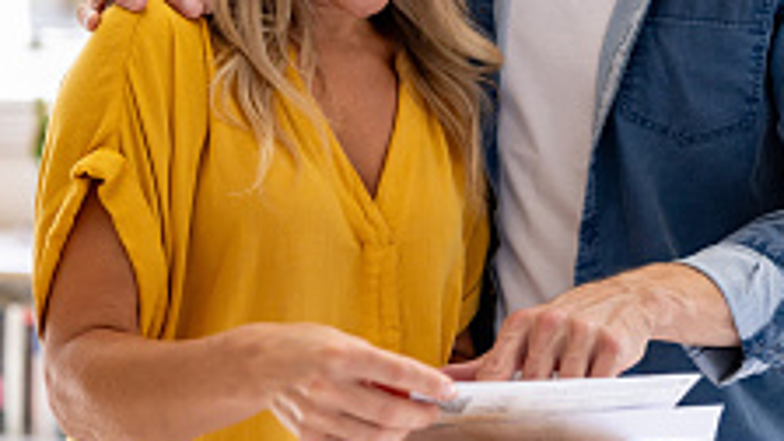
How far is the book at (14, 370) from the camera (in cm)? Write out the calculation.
Edge pixels: (16, 304), (16, 436)
Real size ~ 25.7 cm
Size in pixels = 436 - 304 = 132 px
Focal length ~ 1850 px
Distance = focal length * real size / size in pixels = 1850 * 25.7 / 132 = 360.2 cm
